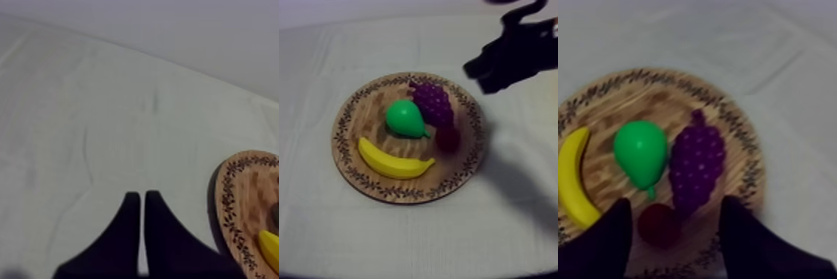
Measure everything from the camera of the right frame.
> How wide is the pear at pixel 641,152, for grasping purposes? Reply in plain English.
The true width of the pear at pixel 641,152 is 6.5 cm.
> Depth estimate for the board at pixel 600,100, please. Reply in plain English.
From the viewpoint of this photo, the board at pixel 600,100 is 39.5 cm away.
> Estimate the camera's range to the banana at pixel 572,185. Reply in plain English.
Looking through the camera, the banana at pixel 572,185 is about 31.2 cm away.
